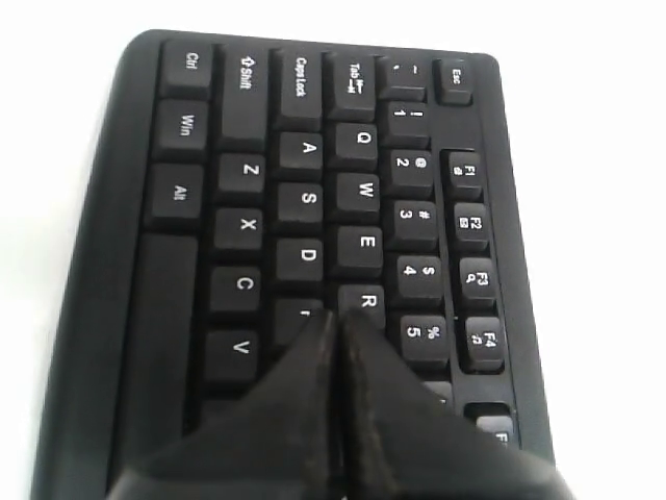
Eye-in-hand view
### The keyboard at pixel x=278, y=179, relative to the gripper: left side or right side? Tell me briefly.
Horizontally, the keyboard at pixel x=278, y=179 is offset from the gripper to the left.

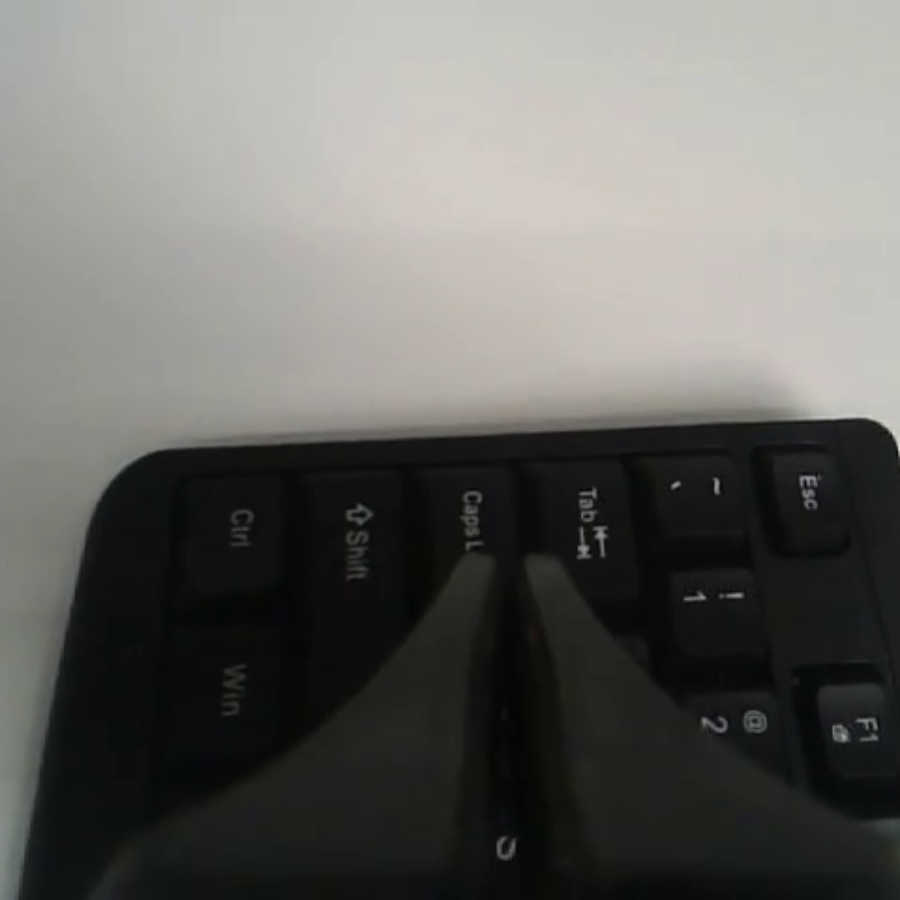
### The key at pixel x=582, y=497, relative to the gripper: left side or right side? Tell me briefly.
Horizontally, the key at pixel x=582, y=497 is offset from the gripper to the right.

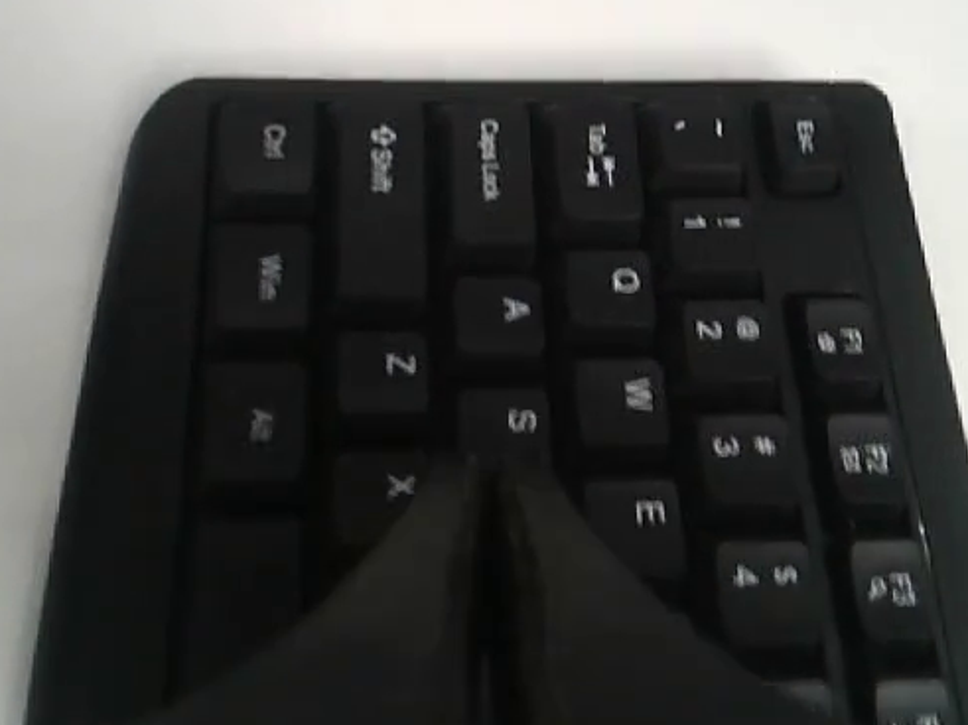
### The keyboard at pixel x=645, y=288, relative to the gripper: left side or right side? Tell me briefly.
Horizontally, the keyboard at pixel x=645, y=288 is offset from the gripper to the right.

